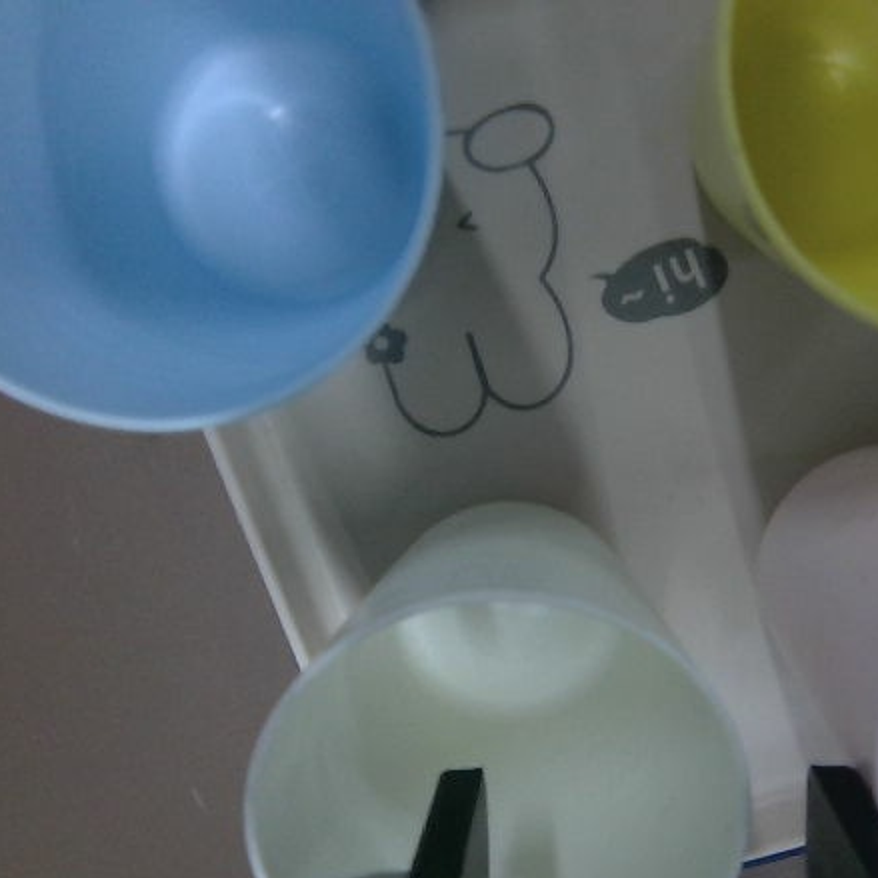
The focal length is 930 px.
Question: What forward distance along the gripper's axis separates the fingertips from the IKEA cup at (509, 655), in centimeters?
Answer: About 6.4 centimetres

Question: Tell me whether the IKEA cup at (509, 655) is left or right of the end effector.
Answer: Left

